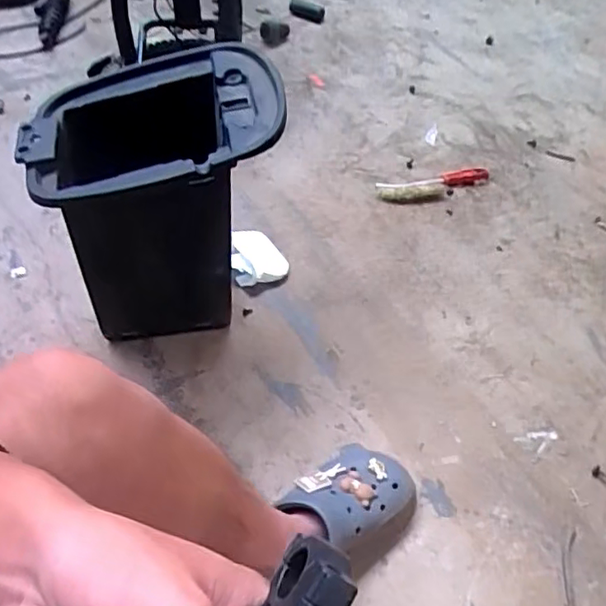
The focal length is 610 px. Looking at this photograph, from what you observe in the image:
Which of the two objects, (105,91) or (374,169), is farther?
(374,169)

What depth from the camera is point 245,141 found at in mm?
665

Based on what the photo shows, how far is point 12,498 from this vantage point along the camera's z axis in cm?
24.5

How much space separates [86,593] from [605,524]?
2.362 feet

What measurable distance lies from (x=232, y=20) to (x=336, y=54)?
0.846ft

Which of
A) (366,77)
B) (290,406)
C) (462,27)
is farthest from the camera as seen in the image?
(462,27)

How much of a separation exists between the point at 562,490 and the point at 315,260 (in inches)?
19.69

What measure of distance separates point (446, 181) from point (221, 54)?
1.740 feet

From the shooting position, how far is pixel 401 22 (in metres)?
1.403

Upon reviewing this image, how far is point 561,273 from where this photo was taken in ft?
3.350

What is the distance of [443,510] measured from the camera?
75.5 centimetres

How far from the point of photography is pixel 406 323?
36.69 inches

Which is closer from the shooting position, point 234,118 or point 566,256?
point 234,118

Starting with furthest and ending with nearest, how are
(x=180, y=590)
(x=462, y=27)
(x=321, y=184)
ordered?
(x=462, y=27) > (x=321, y=184) > (x=180, y=590)

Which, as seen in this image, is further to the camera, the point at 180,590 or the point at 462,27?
the point at 462,27

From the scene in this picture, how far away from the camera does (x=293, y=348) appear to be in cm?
90.1

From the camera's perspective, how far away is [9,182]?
42.09 inches

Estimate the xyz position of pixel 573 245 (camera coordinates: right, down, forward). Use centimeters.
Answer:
(47.9, -10.2, 106.1)

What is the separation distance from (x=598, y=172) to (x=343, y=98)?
1.712ft

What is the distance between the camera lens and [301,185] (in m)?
1.102

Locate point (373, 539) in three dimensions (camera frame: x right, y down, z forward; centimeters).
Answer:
(8.0, 27.0, 69.2)

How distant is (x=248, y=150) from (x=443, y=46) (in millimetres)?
924

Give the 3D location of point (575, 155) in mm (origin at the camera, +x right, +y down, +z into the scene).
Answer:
(541, -294, 1192)
